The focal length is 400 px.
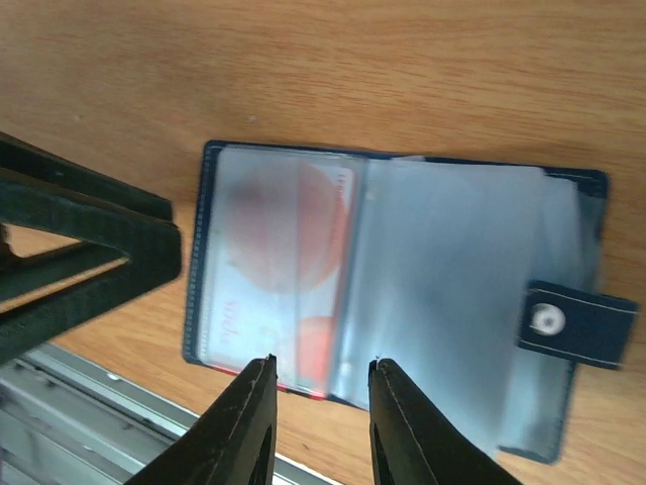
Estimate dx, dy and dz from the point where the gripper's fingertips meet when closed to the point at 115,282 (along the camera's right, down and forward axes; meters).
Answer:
(-0.054, -0.023, 0.009)

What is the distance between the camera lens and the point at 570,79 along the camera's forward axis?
134mm

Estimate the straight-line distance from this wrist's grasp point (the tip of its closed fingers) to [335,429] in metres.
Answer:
0.09

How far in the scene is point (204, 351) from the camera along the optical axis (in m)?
0.18

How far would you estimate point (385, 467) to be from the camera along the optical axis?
0.260 ft

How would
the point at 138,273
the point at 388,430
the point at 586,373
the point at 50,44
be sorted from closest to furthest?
1. the point at 388,430
2. the point at 138,273
3. the point at 586,373
4. the point at 50,44

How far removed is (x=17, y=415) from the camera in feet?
0.76

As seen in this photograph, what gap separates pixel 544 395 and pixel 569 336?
0.02 m

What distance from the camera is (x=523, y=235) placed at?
0.13 metres

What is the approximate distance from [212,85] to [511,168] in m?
0.13

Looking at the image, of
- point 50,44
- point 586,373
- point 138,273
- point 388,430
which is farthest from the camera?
point 50,44

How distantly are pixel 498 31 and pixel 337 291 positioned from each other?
0.11m

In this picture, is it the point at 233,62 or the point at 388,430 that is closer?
the point at 388,430

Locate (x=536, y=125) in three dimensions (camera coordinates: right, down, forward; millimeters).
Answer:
(76, -40, 138)

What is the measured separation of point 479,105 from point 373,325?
0.09m

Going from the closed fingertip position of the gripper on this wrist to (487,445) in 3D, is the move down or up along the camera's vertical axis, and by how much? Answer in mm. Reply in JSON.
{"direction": "down", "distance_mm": 32}

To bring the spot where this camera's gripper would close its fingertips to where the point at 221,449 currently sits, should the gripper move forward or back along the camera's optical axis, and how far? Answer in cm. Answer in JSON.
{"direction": "back", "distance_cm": 3.9}

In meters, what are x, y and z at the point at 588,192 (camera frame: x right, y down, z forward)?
(0.090, -0.016, 0.131)

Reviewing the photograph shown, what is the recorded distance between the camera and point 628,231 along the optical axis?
0.429 ft

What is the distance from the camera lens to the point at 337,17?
16.0 centimetres

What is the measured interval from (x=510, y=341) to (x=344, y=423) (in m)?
0.08

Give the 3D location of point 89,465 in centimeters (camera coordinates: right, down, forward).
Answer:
(-12.7, 12.4, 21.5)

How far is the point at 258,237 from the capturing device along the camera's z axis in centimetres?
16.5

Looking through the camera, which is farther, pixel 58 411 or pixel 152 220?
pixel 58 411

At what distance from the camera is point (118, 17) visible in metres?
0.20

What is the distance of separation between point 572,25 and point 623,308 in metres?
0.10

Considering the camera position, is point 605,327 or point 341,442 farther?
point 341,442
